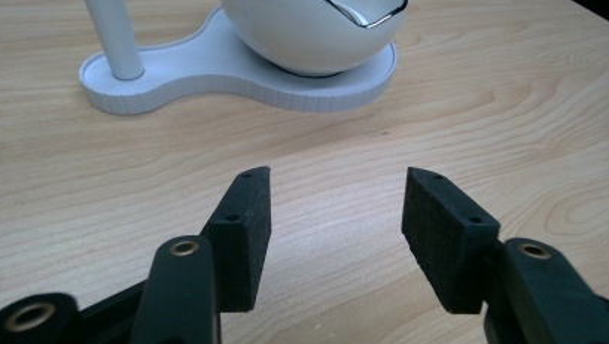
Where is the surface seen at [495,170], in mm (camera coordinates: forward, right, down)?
(235, 140, -1)

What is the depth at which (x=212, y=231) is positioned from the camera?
0.242 feet

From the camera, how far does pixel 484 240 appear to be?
0.071 metres

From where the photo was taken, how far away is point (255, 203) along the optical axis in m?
0.085

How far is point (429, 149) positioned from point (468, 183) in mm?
36

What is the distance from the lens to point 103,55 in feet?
0.753

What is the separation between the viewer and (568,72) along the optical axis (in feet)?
1.140

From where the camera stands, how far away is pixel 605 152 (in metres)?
0.267

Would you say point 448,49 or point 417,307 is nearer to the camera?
point 417,307

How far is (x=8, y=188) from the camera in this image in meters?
0.172

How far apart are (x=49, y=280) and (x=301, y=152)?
5.87 inches

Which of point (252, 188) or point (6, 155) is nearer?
point (252, 188)

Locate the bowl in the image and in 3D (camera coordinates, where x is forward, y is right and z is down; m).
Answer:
[311,29], at (0.190, 0.004, -0.084)

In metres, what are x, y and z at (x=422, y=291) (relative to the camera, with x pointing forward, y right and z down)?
(0.170, 0.063, 0.063)

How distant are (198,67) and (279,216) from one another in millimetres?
129

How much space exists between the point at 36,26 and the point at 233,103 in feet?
0.586

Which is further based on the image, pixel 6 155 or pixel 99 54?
pixel 99 54

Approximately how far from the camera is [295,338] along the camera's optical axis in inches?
5.81
